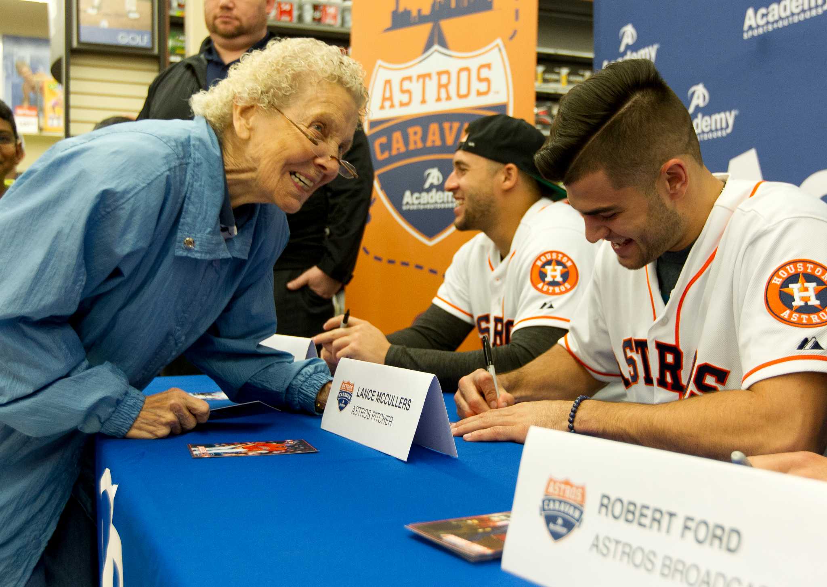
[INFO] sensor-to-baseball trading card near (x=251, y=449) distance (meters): 1.77
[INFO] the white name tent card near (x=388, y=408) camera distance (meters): 1.81
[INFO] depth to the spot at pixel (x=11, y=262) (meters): 1.71
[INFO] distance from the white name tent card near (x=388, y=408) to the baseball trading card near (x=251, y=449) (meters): 0.23
